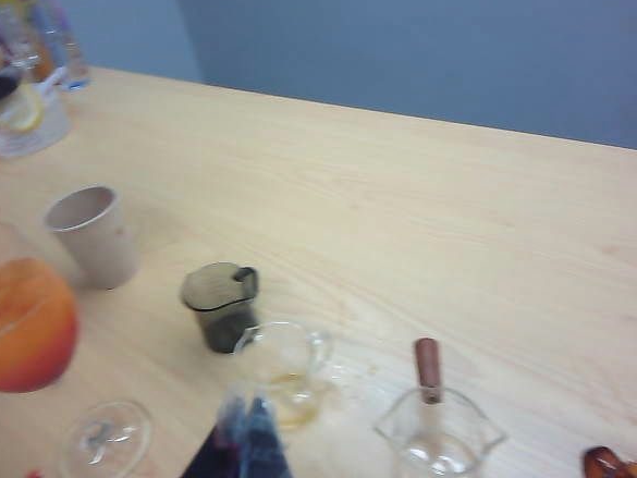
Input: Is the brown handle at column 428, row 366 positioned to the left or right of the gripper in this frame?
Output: Right
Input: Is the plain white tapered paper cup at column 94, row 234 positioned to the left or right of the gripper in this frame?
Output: Left
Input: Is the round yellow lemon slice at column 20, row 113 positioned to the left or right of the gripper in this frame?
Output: Left
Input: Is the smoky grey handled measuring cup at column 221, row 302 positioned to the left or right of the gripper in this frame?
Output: Left
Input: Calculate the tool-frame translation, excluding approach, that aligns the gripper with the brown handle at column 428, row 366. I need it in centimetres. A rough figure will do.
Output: 10cm to the right / 19cm down
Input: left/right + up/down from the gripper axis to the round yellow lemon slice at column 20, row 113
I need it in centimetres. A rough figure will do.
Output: 24cm to the left / 7cm down
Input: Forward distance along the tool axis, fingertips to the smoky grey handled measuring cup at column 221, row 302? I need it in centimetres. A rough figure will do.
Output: About 27cm
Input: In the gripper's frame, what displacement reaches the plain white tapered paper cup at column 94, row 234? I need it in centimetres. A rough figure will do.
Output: 20cm to the left / 19cm down / 34cm forward
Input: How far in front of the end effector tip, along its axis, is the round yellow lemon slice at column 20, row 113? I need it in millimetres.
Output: About 360mm
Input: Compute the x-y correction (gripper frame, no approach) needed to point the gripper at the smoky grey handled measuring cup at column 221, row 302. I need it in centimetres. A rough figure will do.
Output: 6cm to the left / 22cm down
